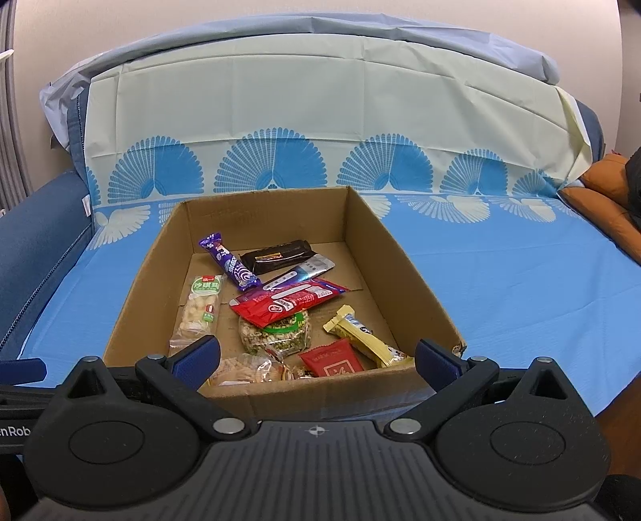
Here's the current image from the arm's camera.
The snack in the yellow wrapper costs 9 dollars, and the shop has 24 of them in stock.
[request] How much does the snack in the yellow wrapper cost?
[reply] It costs 9 dollars.
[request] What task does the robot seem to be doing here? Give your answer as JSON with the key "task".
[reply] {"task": "picking up or sorting packaged snacks in a cardboard box"}
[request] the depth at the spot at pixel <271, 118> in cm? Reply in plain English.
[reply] Looks like 63.9 centimeters.
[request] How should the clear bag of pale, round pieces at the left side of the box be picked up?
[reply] Pinch it gently by the edge of its plastic wrapping so the pieces inside aren't crushed.
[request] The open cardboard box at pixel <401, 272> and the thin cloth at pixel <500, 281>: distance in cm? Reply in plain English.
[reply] Somewhere around 28.3 centimeters.
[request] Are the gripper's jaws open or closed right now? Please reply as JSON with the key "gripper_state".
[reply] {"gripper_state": "open"}
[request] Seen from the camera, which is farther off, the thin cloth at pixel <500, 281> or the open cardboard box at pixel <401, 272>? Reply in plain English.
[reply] It would be the thin cloth.
